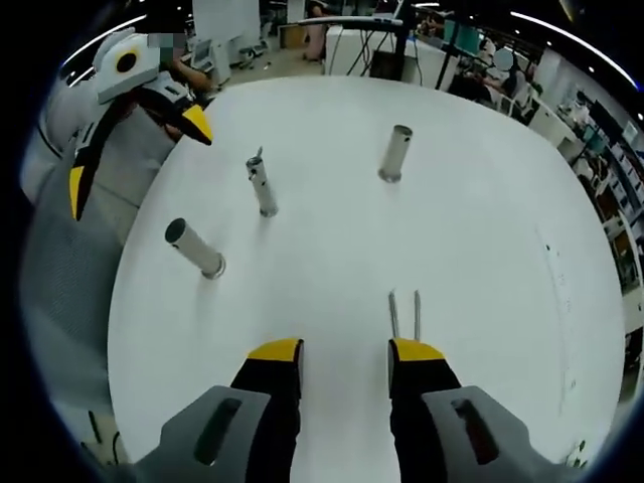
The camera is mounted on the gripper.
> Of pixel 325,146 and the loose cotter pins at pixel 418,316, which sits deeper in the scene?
pixel 325,146
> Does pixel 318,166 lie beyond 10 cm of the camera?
Yes
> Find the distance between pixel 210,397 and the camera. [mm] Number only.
51
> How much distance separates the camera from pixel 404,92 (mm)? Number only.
373
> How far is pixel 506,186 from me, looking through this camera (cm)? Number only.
24.5
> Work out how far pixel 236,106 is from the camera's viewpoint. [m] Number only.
0.320
